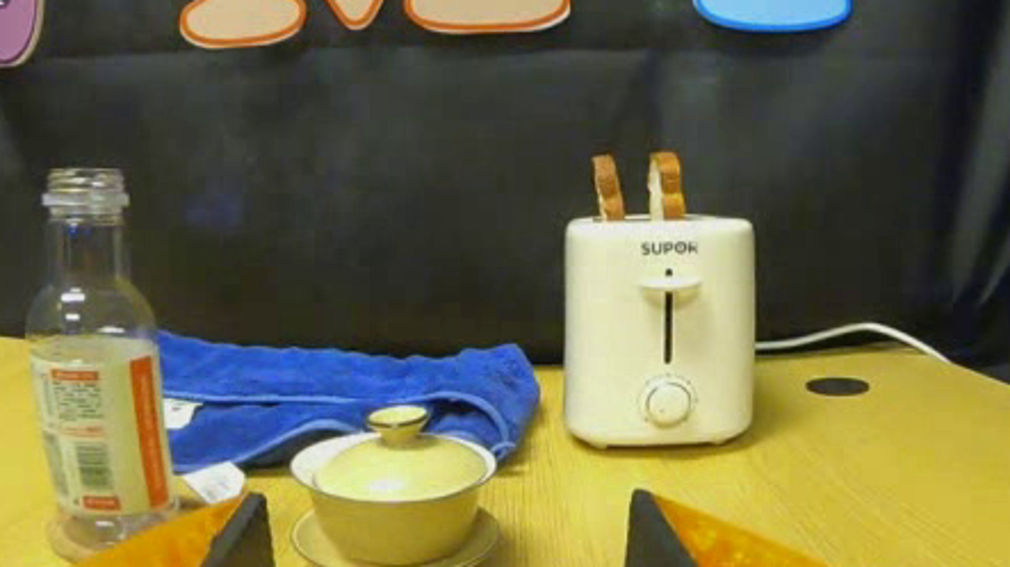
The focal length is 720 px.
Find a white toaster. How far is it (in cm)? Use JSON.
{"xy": [660, 324], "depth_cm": 44.1}
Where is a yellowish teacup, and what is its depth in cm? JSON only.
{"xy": [395, 492], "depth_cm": 27.5}
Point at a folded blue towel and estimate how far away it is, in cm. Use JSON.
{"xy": [347, 392], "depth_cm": 48.8}
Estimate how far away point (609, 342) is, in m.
0.454
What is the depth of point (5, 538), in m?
0.289
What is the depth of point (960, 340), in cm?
64.9
